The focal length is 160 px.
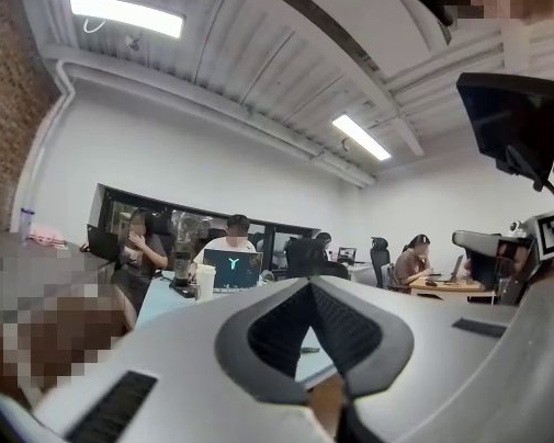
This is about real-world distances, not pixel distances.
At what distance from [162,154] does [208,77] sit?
1.186 m

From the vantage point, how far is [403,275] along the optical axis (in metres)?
1.521

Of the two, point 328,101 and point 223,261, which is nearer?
point 223,261

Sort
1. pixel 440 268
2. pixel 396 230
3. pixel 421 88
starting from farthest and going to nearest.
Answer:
pixel 396 230
pixel 440 268
pixel 421 88

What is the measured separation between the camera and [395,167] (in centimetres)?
269.4

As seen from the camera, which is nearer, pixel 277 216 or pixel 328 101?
pixel 328 101

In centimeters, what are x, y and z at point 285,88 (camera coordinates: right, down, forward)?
(7.4, -169.9, 171.1)

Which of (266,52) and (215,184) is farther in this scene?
(215,184)

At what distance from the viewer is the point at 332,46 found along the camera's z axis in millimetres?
875

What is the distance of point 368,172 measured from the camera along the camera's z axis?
124.23 inches

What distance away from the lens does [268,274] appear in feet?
8.780

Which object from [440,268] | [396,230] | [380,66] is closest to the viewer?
[380,66]

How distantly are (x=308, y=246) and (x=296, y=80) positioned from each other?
1.931 meters

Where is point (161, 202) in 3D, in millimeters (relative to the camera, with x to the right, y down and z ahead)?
(-1522, -212, 1981)

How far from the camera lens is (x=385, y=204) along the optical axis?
284.5cm

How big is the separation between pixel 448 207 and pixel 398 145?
145.6 cm

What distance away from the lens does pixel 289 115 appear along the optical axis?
2.228 meters

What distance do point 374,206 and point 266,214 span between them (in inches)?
86.46

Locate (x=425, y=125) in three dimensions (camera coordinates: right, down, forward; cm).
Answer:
(235.0, -147.6, 174.1)

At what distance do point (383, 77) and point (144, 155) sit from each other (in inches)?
123.77

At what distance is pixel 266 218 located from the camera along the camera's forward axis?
107.53 inches

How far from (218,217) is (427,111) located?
3472mm

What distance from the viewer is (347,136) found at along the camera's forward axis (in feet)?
8.189
